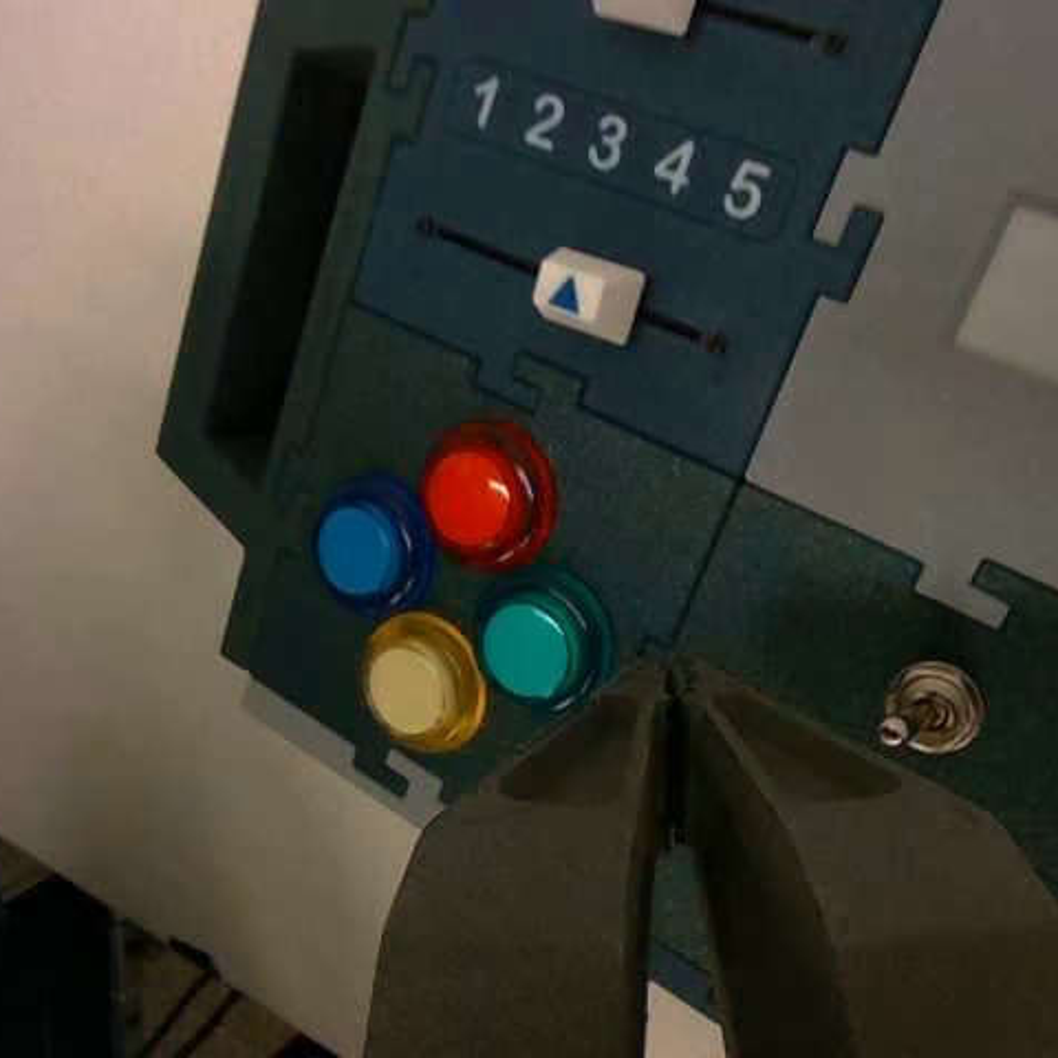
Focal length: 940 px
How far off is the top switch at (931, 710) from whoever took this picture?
About 16.9 cm
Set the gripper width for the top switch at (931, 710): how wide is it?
About 1.7 cm
